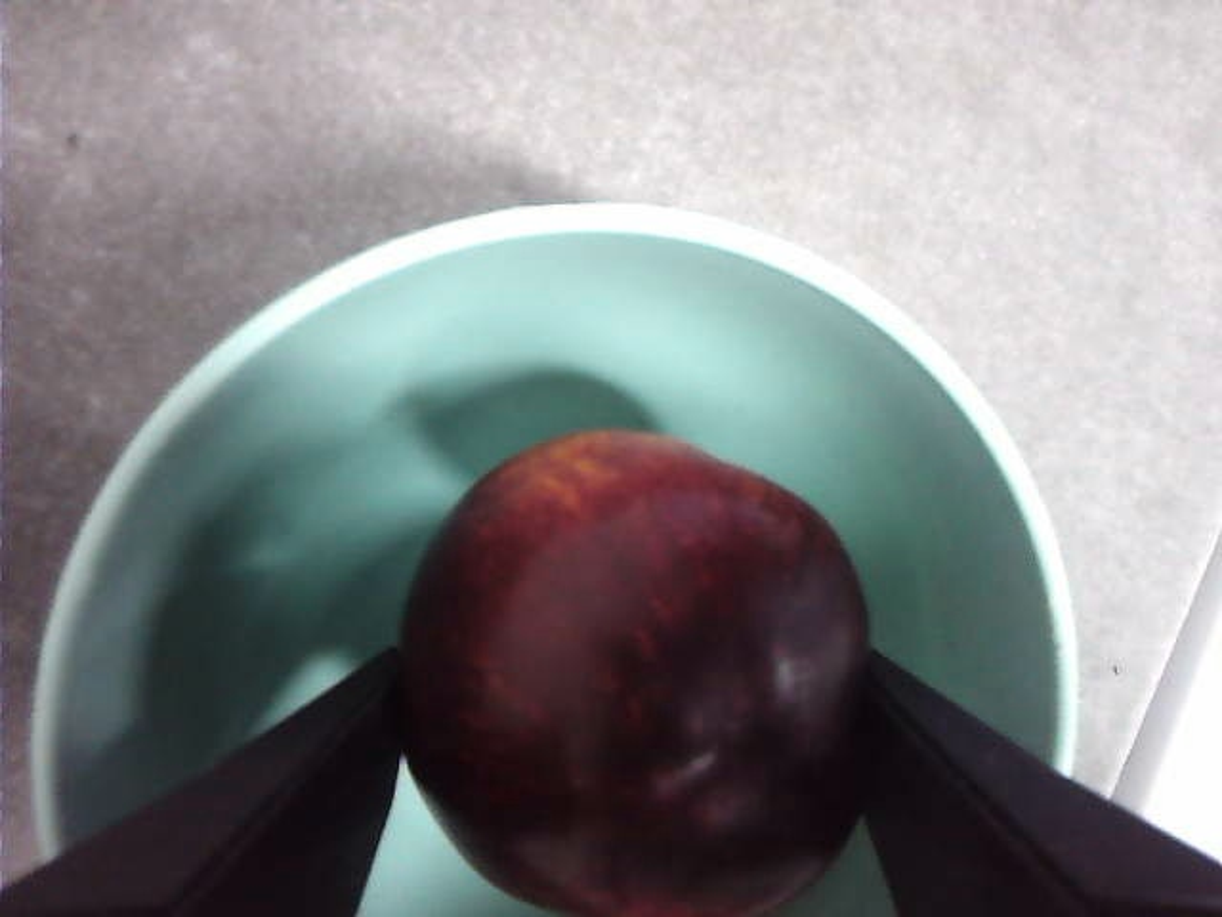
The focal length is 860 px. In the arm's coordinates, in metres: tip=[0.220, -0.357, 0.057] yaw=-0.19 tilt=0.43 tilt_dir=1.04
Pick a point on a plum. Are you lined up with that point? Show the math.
Plum: at (634, 669)
Where the gripper would land: (632, 668)
Error right in the picture ≈ -0.004 m
Error up in the picture ≈ 0.007 m
Picture right, in the arm's axes = (cos(yaw), sin(yaw)) = (cos(-0.19), sin(-0.19)) = (0.982, -0.189)
Picture up, in the arm's axes = (-sin(yaw), cos(yaw)) = (0.189, 0.982)
Move = error right × picture right + error up × picture up = -0.004 × (0.982, -0.189) + 0.007 × (0.189, 0.982) = (-0.003, 0.008) m
Goal = tip + move = (0.220, -0.357) + (-0.003, 0.008) = (0.217, -0.349) m
Length of the move = √((-0.003)² + 0.008²) = 0.009 m
Lined up (within 0.02 m)? 0.009 < 0.02, so yes
